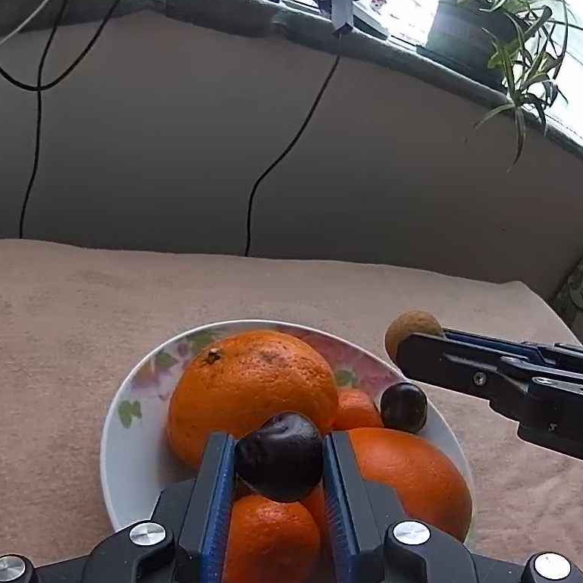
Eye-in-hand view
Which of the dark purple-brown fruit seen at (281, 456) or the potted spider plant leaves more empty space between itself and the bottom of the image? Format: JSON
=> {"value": "the potted spider plant"}
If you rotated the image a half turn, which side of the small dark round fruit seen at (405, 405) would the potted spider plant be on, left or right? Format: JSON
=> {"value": "left"}
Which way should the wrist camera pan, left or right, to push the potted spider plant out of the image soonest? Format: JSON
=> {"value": "left"}
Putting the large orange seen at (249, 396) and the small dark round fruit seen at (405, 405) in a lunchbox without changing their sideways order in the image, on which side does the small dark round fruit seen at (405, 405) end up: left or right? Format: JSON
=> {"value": "right"}
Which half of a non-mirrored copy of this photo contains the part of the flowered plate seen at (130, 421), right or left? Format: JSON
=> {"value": "left"}
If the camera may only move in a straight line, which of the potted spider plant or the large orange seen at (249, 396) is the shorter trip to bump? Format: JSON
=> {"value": "the large orange"}
